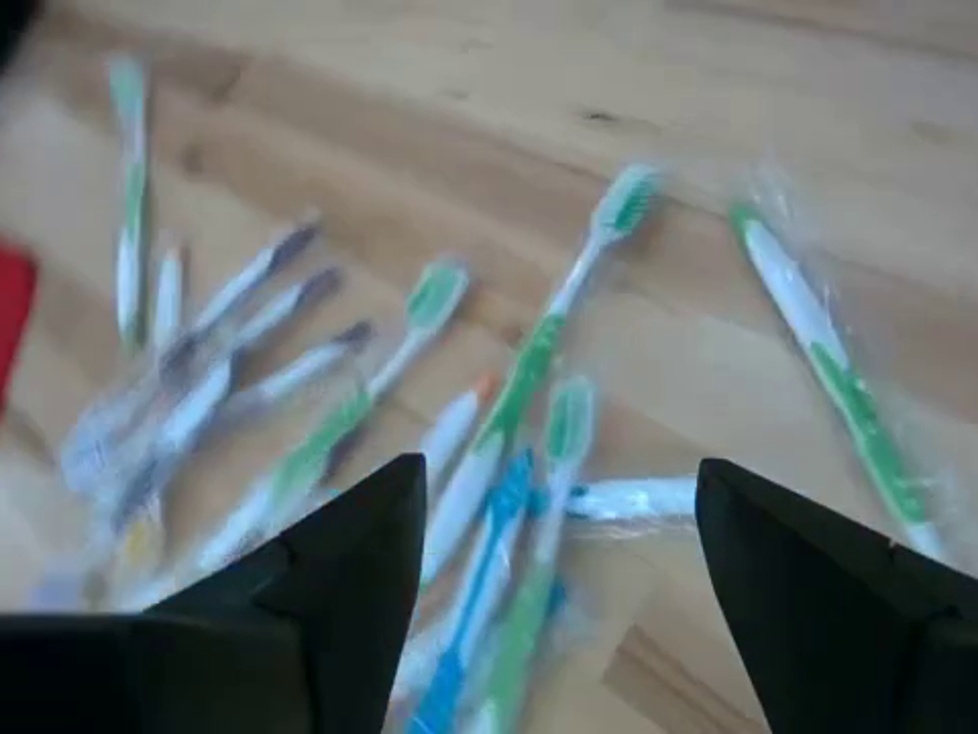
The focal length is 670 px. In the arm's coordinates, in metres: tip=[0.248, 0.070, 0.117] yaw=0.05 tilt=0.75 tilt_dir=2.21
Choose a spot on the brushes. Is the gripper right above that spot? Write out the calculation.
Brushes: at (510, 496)
Going straight down, the gripper lands at: (715, 511)
Error right in the picture ≈ -0.071 m
Error up in the picture ≈ 0.006 m
Picture right, in the arm's axes = (cos(yaw), sin(yaw)) = (cos(0.05), sin(0.05)) = (0.999, 0.050)
Picture up, in the arm's axes = (-sin(yaw), cos(yaw)) = (-0.050, 0.999)
Move = error right * picture right + error up * picture up = -0.071 * (0.999, 0.050) + 0.006 * (-0.050, 0.999) = (-0.071, 0.002) m
Target = tip + move = (0.248, 0.070) + (-0.071, 0.002) = (0.177, 0.072) m
Distance to move = sqrt((-0.071)^2 + 0.002^2) = 0.071 m
Lined up (within 0.02 m)? 0.071 >= 0.02, so no
